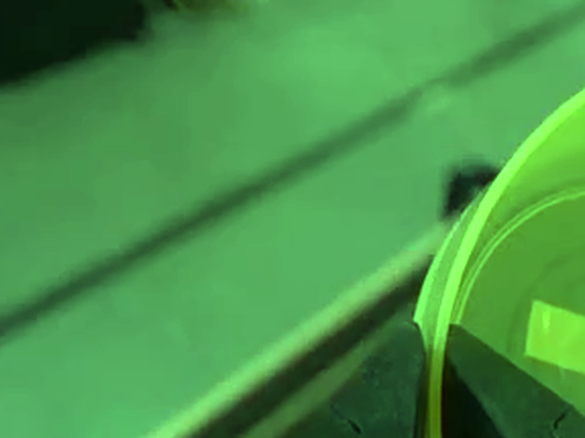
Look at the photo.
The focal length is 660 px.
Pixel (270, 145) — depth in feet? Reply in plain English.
The camera is 7.0 feet from pixel (270, 145).
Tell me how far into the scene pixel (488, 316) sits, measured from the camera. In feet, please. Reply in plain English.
Around 0.5 feet.
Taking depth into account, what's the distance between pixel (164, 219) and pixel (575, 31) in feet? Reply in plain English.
My estimate is 5.7 feet.
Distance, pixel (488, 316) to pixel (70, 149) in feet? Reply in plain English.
roughly 7.4 feet
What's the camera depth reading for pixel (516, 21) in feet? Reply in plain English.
Estimated at 8.5 feet.
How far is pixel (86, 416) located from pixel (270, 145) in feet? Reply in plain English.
Straight line: 3.3 feet.
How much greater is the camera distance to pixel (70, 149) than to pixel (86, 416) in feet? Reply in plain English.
Depth difference is 2.5 feet.
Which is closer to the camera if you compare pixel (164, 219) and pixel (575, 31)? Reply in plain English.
The nearer one is pixel (164, 219).
